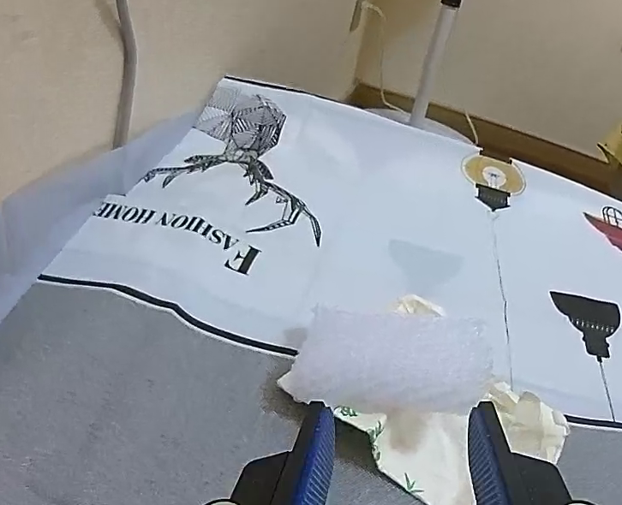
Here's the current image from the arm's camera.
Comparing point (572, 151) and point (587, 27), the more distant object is point (572, 151).
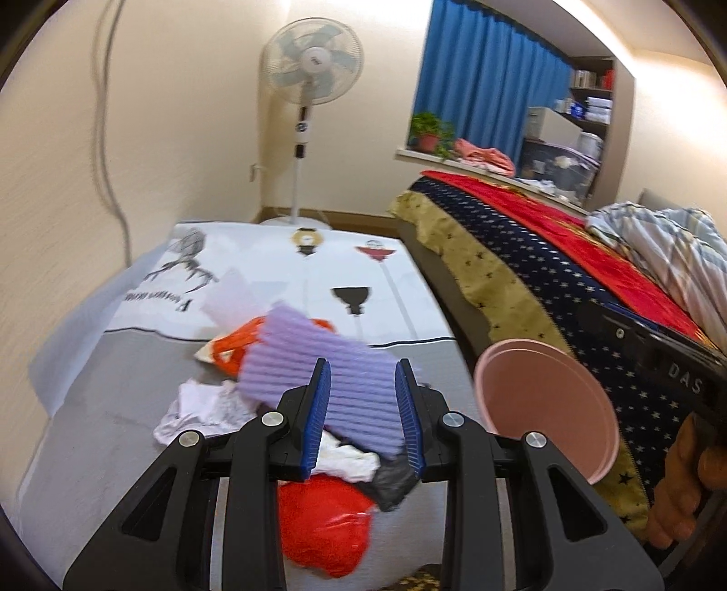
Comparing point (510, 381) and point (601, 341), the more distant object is point (510, 381).
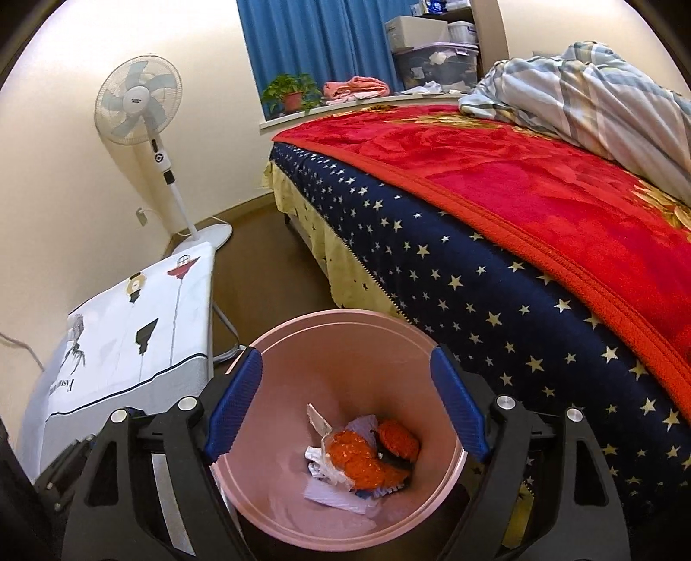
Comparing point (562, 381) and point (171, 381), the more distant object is point (171, 381).
